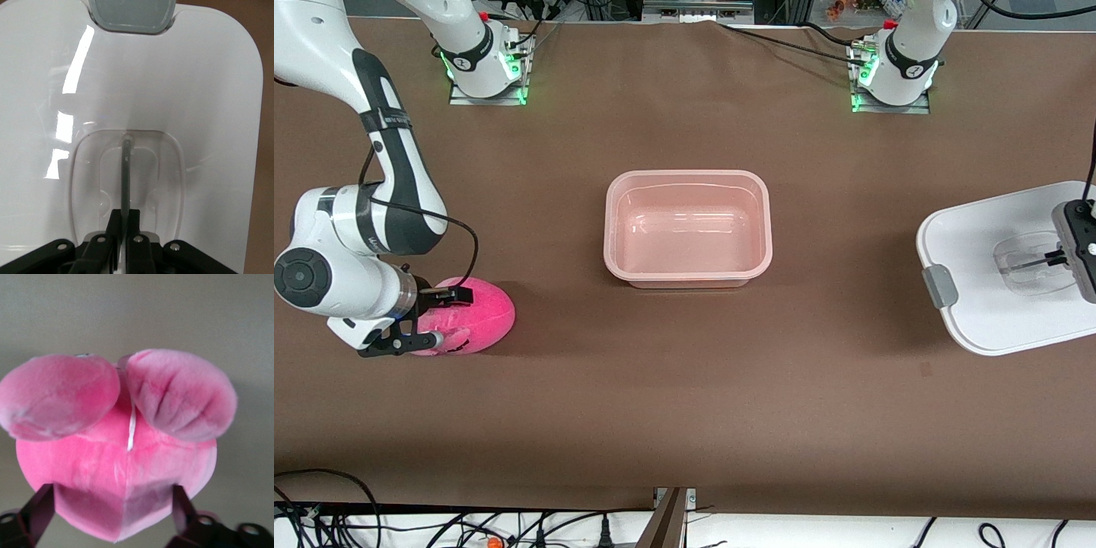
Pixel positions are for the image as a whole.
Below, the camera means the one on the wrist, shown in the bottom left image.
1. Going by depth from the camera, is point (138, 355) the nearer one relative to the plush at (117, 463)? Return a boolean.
True
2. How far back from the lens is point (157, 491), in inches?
Approximately 5.5 inches.
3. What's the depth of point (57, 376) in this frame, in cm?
Approximately 8.2 centimeters.
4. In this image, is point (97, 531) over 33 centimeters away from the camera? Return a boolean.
False
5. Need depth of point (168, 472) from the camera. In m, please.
Approximately 0.137 meters.
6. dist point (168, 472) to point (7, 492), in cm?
Approximately 27.4 centimeters.
